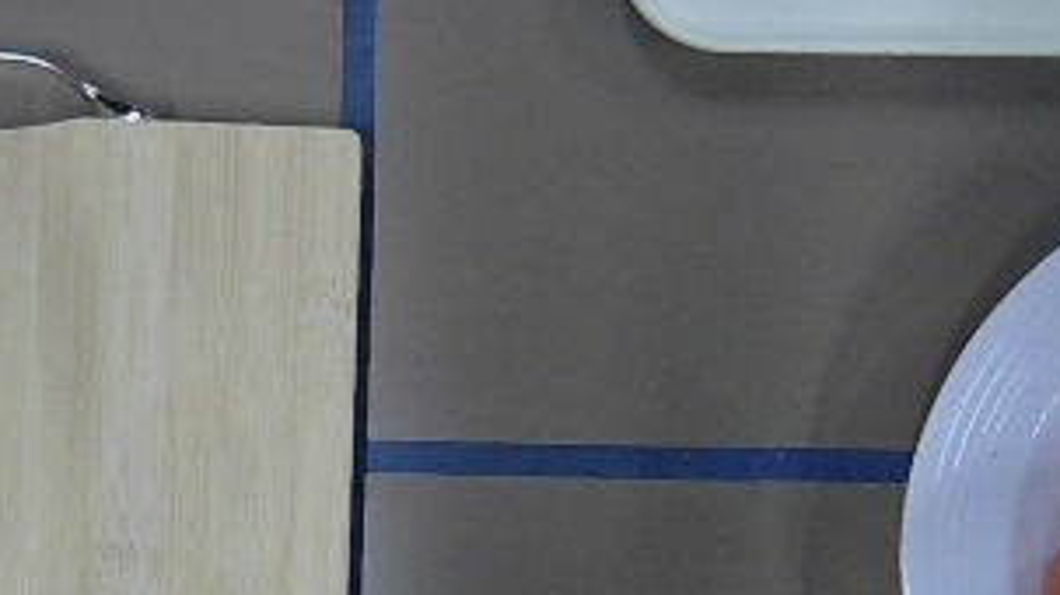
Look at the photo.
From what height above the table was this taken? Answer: about 0.485 meters
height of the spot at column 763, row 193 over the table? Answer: about 0.000 meters
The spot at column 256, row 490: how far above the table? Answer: about 0.015 meters
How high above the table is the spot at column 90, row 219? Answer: about 0.015 meters
